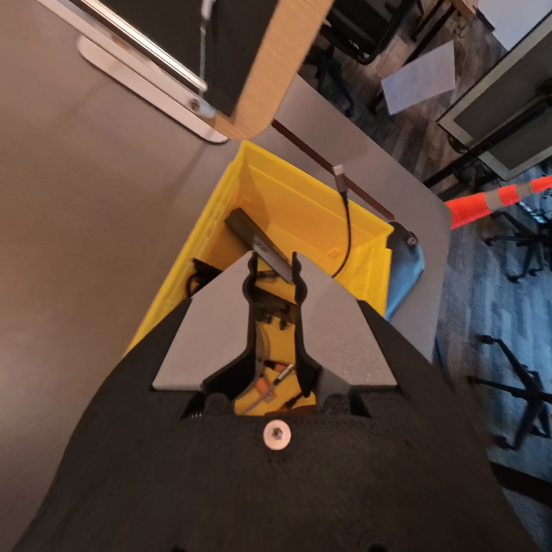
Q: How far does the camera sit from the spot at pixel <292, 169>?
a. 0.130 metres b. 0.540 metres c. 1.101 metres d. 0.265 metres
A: d. 0.265 metres
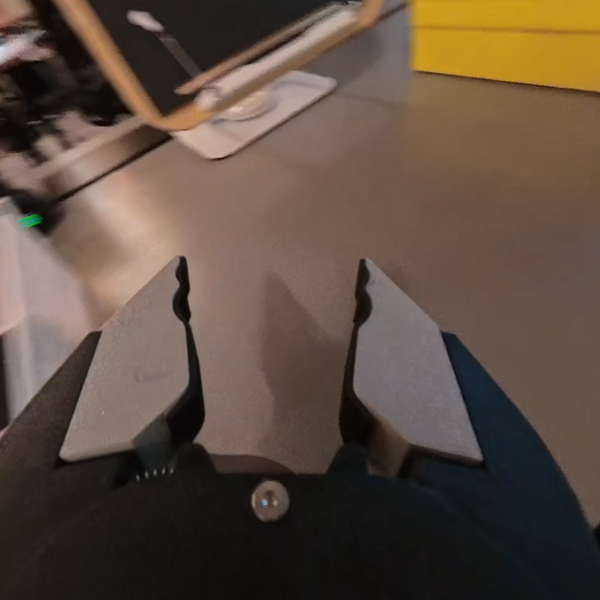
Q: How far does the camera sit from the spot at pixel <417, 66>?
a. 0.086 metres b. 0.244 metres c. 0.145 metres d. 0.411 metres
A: d. 0.411 metres
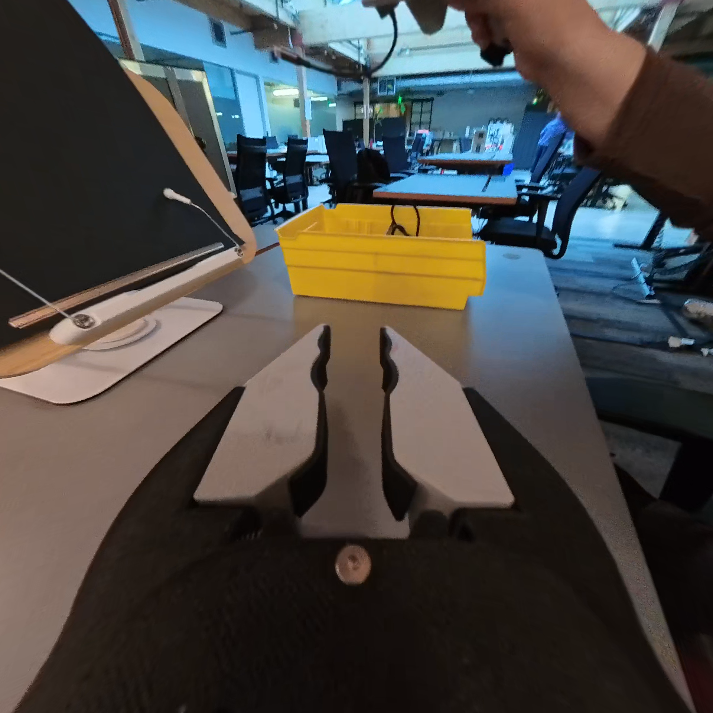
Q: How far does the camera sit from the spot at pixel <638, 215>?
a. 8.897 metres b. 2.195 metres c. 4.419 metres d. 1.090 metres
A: c. 4.419 metres
